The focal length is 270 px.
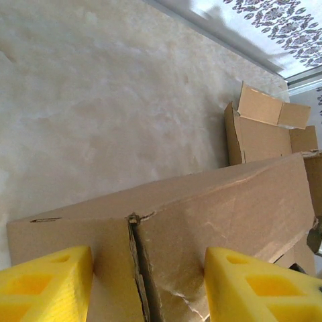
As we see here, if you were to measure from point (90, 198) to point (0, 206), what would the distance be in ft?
0.24

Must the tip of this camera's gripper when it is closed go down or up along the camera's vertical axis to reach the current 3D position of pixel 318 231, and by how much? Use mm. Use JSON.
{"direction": "down", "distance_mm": 25}

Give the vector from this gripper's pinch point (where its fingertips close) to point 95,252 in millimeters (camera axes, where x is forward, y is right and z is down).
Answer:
(3, -20, -1)

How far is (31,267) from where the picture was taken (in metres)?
0.07

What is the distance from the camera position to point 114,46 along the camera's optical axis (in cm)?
27.7

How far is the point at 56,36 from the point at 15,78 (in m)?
0.06

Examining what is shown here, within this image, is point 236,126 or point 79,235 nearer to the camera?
point 79,235

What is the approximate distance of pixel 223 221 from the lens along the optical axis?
113 mm

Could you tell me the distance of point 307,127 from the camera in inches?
22.07

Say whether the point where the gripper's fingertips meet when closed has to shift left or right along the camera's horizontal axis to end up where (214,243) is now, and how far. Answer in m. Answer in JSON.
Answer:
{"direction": "right", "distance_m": 0.026}

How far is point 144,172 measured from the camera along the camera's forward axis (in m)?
0.28

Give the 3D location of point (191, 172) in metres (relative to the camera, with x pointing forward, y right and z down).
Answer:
(0.334, 0.037, 0.014)

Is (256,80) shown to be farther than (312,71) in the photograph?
No

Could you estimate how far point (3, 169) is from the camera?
186mm

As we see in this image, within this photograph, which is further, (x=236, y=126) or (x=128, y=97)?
(x=236, y=126)

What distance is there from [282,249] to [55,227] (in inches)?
4.73

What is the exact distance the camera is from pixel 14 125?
0.642 feet

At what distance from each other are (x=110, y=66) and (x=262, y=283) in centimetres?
24.9

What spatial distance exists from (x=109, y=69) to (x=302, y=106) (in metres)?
0.42

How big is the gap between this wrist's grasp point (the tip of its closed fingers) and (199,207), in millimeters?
28

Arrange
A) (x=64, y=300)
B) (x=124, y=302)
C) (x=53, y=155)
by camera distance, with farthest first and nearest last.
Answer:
1. (x=53, y=155)
2. (x=124, y=302)
3. (x=64, y=300)

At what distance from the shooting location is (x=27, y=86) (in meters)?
0.21

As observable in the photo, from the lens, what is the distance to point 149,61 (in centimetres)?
31.1

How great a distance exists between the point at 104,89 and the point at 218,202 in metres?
0.19

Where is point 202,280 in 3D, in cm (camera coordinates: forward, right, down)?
(9.7, 1.5, 4.4)

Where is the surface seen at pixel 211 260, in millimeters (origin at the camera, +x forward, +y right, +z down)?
(84, 16, 31)

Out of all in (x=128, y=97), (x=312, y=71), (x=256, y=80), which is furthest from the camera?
(x=312, y=71)
